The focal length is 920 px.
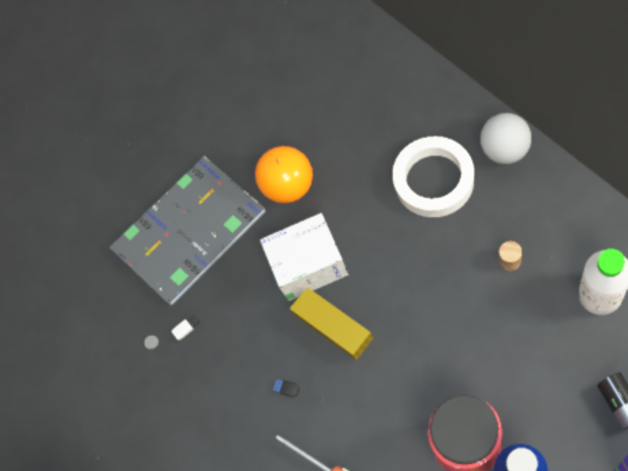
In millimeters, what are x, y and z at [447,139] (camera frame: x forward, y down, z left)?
(1218, -128, -178)

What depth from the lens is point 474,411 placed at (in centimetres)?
99.2

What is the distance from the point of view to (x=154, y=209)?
1.27 meters

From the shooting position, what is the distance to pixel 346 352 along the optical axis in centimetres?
115.7

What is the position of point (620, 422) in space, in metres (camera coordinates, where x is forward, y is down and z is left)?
(1.040, 0.220, -0.360)

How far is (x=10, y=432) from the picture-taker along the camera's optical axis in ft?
3.95

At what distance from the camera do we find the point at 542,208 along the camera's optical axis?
118.2cm

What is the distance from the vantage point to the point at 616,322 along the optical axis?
1.11 m

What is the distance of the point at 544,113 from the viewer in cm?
204.2

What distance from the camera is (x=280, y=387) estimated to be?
1152 mm

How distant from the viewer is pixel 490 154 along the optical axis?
3.880 ft
